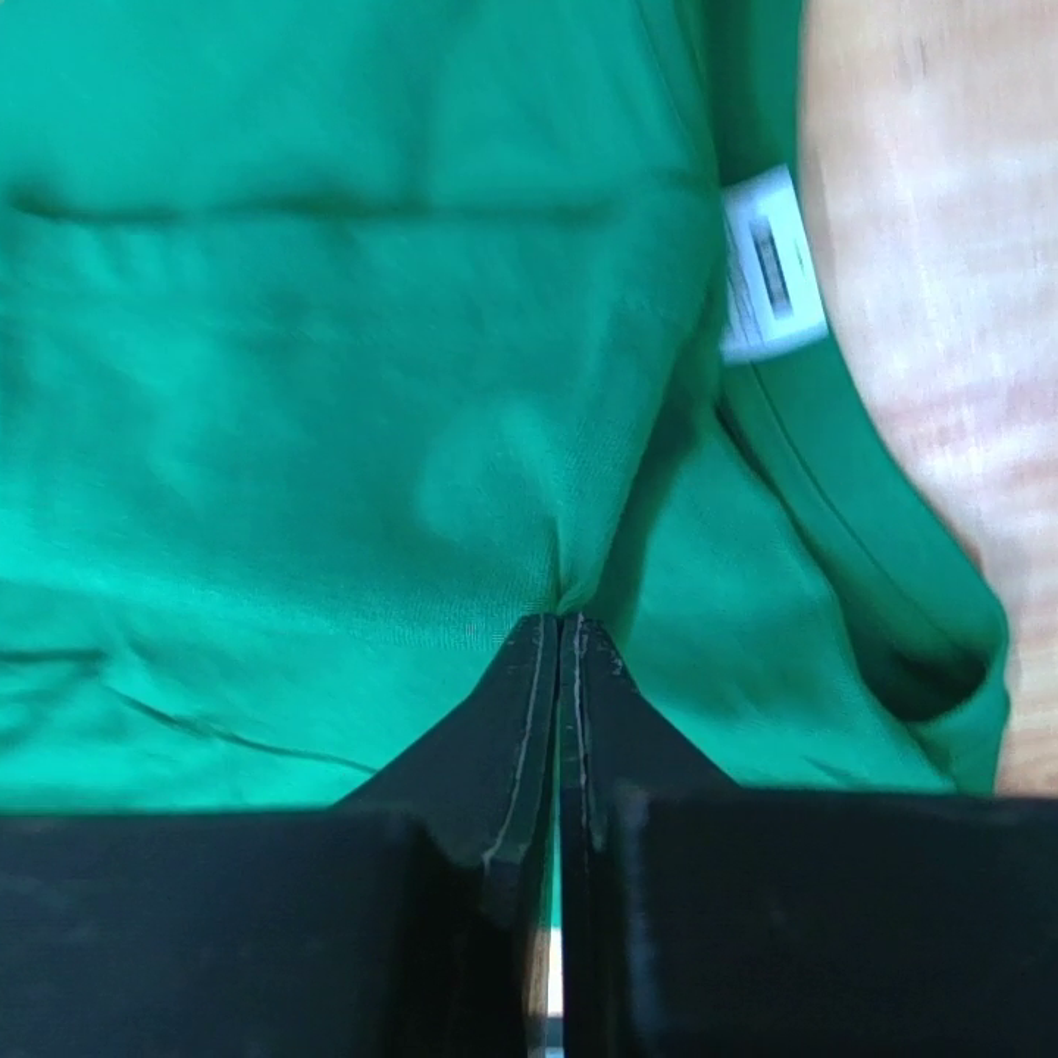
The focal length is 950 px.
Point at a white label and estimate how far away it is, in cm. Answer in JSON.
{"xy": [775, 299], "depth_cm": 18.0}
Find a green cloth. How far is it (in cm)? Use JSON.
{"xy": [180, 384], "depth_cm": 21.8}
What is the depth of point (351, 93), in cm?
18.7
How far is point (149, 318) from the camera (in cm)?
21.5
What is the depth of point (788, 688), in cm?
20.5
